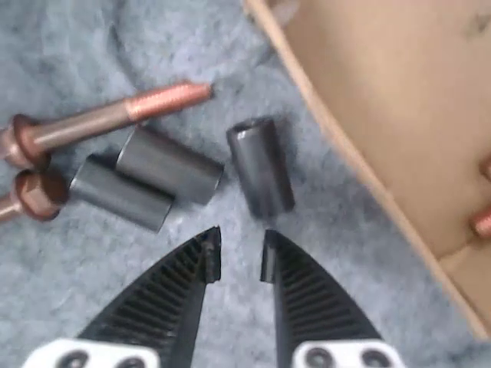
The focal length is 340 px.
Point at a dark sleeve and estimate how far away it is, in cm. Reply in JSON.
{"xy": [261, 169], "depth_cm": 12.1}
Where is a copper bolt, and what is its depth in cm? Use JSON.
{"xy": [107, 123], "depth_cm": 12.1}
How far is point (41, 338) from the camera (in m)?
0.16
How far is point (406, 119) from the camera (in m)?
0.13
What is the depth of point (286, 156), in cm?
13.6
